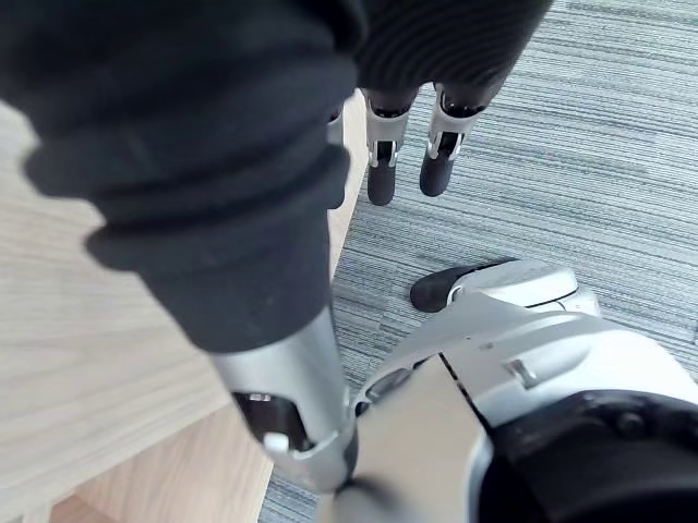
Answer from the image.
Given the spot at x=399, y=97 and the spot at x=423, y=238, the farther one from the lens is the spot at x=423, y=238.
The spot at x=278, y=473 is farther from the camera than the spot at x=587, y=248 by 95 mm.
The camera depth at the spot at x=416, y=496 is 95 mm.
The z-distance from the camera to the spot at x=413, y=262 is 594 mm.
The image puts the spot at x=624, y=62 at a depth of 533 mm.
